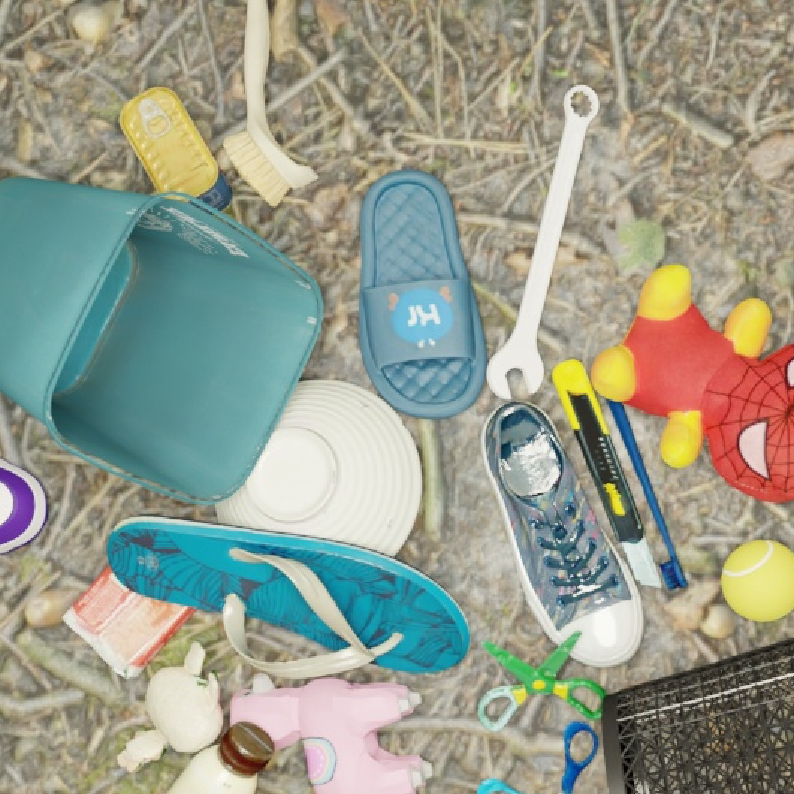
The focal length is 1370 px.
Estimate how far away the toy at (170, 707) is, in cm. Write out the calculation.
Opposite edges: (199, 642), (128, 771)
Actual span parallel to the image plane ≈ 11.9 cm
Span in pixels = √((199 − 128)² + (771 − 642)²) = 147 px
Depth = focal length × actual span / span in pixels = 1370 × 11.9 / 147 = 110.9 cm
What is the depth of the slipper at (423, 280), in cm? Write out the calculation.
Opposite edges: (392, 173), (437, 419)
Actual span parallel to the image plane ≈ 20.7 cm
Span in pixels = √((437 − 392)² + (419 − 173)²) = 250 px
Depth = focal length × actual span / span in pixels = 1370 × 20.7 / 250 = 113.4 cm
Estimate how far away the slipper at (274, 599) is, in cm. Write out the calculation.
Opposite edges: (112, 530), (471, 638)
Actual span parallel to the image plane ≈ 29.3 cm
Span in pixels = √((471 − 112)² + (638 − 530)²) = 375 px
Depth = focal length × actual span / span in pixels = 1370 × 29.3 / 375 = 107.0 cm
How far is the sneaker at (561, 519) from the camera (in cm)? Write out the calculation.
Opposite edges: (490, 415), (622, 664)
Actual span parallel to the image plane ≈ 22.6 cm
Span in pixels = √((622 − 490)² + (664 − 415)²) = 282 px
Depth = focal length × actual span / span in pixels = 1370 × 22.6 / 282 = 109.8 cm
